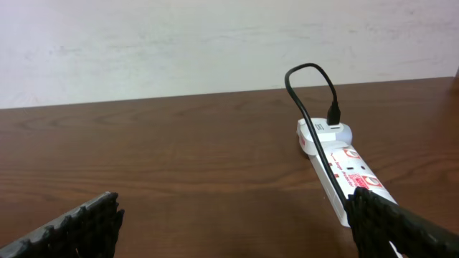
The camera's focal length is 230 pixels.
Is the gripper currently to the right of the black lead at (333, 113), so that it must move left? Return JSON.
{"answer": false}
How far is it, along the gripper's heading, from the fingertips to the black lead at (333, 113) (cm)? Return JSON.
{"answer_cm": 23.7}
